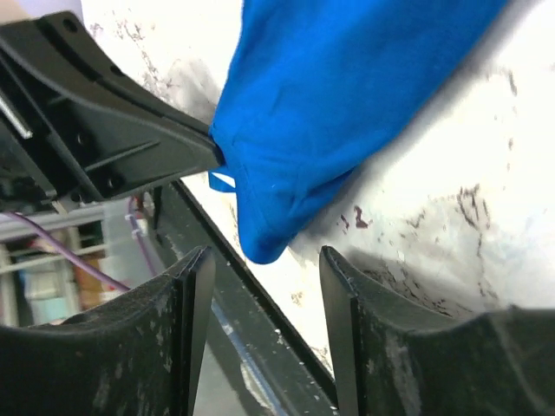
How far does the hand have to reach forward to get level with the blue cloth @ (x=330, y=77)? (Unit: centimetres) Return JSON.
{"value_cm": 2.4}
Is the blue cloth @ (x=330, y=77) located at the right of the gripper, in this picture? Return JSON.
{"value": true}
